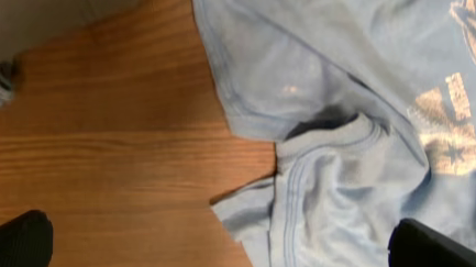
Which vertical edge of the frame is the closest one to the fabric near <396, 26>, right or left?
Answer: right
Which half of a non-mirrored copy of this photo contains the part of the fabric near <396, 26>, right or left?
Answer: right
